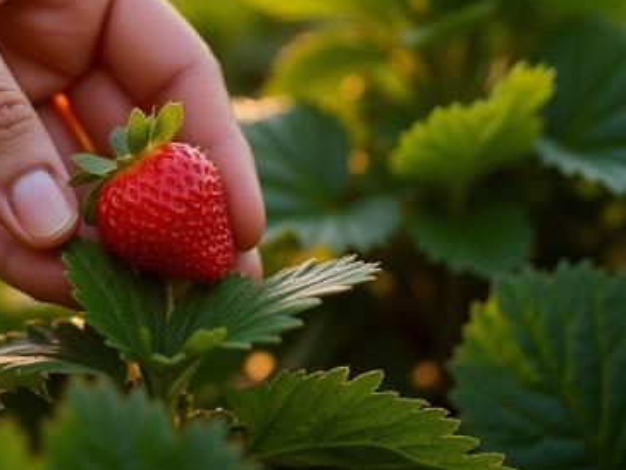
* **camera-nearest of the serrated leaf at 368,438 and the spot at 487,45:** the serrated leaf at 368,438
* **depth reading for the spot at 621,224:** 61.9 cm
* **the strawberry at 159,200 range from camera:** 44.3 cm
* **the green leaf at 198,305 distance to camera:** 43.8 cm
